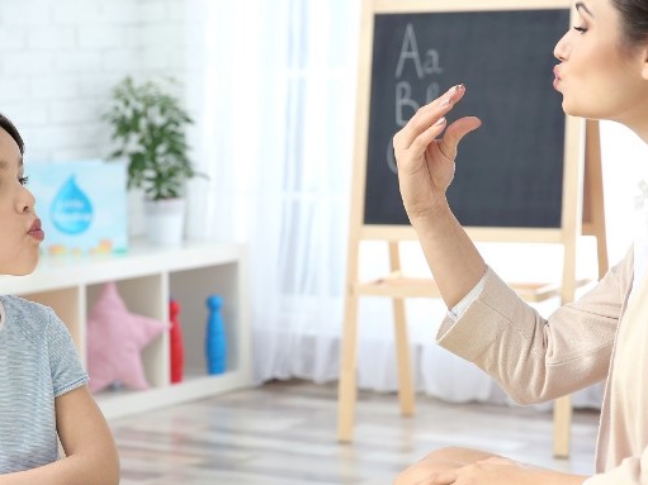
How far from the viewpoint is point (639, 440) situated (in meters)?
1.52

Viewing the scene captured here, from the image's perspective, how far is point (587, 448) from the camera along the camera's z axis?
172 inches

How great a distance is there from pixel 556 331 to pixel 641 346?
364mm

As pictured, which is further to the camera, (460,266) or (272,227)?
(272,227)

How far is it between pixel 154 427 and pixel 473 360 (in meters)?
2.98

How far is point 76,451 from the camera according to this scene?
178 centimetres

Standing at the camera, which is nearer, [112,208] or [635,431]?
[635,431]

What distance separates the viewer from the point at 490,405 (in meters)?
5.06

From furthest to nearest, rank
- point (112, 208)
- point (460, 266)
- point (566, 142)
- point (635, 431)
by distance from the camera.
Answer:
1. point (112, 208)
2. point (566, 142)
3. point (460, 266)
4. point (635, 431)

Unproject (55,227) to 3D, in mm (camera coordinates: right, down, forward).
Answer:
(-916, -52, 4989)

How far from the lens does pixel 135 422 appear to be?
482cm

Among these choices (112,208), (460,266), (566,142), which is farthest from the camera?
(112,208)

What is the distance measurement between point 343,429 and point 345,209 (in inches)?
42.1

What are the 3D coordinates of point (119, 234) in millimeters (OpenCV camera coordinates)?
(-716, -27, 5134)

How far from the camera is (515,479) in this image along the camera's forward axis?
1.57 metres

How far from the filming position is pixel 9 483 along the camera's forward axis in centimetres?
161

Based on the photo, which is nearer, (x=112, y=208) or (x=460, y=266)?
(x=460, y=266)

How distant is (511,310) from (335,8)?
3534mm

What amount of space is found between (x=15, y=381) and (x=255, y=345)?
381cm

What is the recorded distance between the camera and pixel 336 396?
522 centimetres

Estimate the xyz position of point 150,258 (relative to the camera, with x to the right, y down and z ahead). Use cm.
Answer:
(-61, 6, 510)

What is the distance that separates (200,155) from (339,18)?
2.59 feet

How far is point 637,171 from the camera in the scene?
15.5ft
